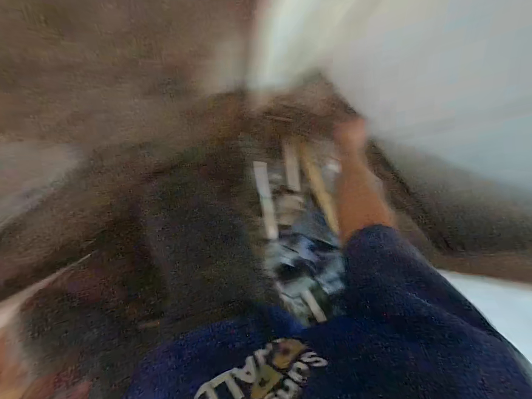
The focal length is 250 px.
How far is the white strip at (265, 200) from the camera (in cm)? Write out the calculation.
Endpoints: (258, 161), (273, 240)
Actual span ≈ 21.9 cm
Span in the image = sqrt((273 - 258)^2 + (240 - 161)^2) = 80 px
Distance from the camera = focal length * actual span / span in the image = 250 * 21.9 / 80 = 68.4 cm
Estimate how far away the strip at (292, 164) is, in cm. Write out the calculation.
Endpoints: (288, 137), (295, 191)
Actual span ≈ 14.5 cm
Span in the image = sqrt((295 - 288)^2 + (191 - 137)^2) = 54 px
Distance from the camera = focal length * actual span / span in the image = 250 * 14.5 / 54 = 67.1 cm
